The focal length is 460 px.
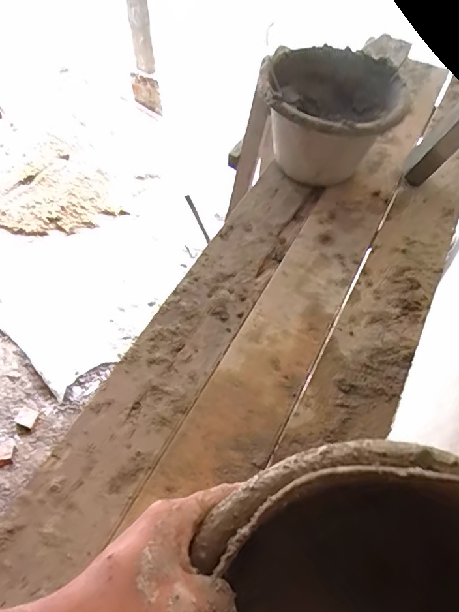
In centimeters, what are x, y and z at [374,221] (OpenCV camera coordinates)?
(25.1, -14.6, 80.2)

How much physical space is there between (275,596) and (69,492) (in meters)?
0.305

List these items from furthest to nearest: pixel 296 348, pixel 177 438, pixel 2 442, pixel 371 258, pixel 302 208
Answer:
pixel 2 442 → pixel 302 208 → pixel 371 258 → pixel 296 348 → pixel 177 438

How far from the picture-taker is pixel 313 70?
841mm

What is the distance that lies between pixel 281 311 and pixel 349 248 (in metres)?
0.176

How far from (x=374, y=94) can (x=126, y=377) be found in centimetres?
66.6

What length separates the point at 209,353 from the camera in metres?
0.637

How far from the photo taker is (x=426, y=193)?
0.855 m

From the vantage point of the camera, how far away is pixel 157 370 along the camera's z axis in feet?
2.038

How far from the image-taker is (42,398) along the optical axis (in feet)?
8.822

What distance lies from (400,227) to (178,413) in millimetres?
500

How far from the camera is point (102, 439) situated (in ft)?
1.882

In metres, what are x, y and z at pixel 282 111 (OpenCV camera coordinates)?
(0.082, -0.300, 0.712)

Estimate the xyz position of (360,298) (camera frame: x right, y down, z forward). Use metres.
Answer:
(0.199, -0.011, 0.703)

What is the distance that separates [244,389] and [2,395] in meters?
2.460

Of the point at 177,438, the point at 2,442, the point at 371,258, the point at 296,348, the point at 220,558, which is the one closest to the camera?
the point at 220,558

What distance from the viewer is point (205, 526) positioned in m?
0.249

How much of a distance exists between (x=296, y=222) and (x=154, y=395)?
39.5 cm

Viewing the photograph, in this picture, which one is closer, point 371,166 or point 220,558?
point 220,558

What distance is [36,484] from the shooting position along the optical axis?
53.5cm

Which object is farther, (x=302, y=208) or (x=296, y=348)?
(x=302, y=208)

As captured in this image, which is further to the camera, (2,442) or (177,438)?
(2,442)

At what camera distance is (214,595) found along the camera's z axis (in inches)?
8.92
